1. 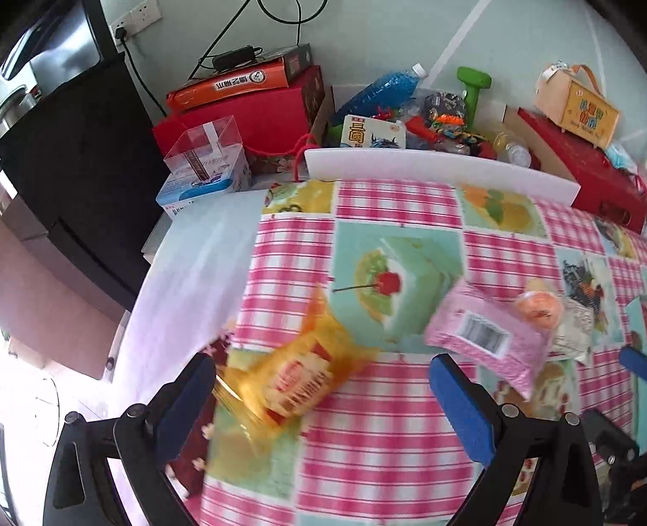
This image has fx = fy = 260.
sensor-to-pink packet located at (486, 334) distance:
5.8 inches
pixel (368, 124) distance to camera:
14.6 inches
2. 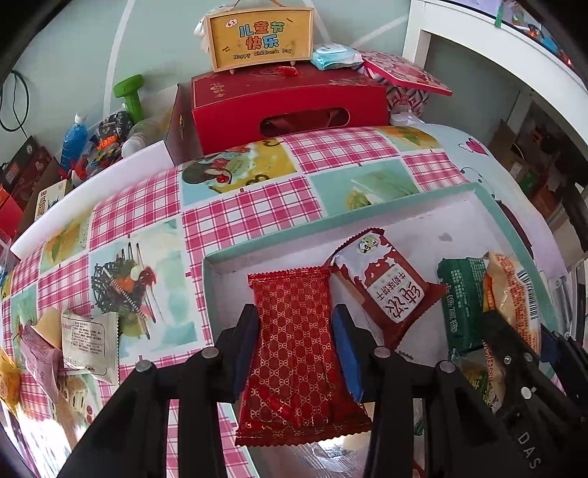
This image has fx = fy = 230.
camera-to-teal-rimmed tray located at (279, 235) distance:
6.2 inches
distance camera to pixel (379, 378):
2.7 inches
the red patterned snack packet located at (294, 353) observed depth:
4.4 inches
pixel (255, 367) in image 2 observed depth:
4.2 inches
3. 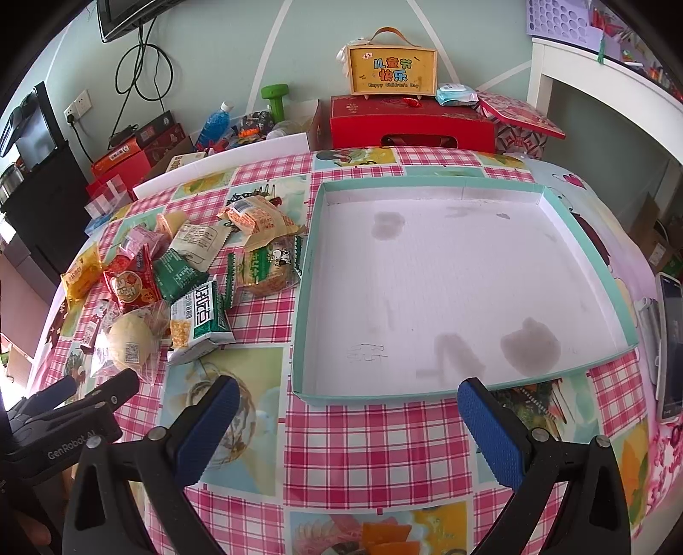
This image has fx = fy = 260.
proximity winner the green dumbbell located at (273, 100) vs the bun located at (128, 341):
the bun
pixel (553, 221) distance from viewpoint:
9.5 inches
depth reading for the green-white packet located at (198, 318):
7.6 inches
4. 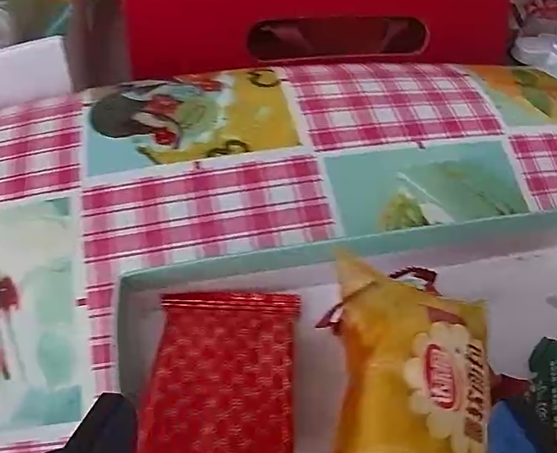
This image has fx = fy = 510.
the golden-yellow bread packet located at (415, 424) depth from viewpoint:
4.6 inches
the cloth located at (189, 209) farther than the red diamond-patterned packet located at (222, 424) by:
3.3 inches
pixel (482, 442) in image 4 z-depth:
4.6 inches
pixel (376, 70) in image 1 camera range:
17.0 inches
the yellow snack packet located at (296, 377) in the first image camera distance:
5.2 inches
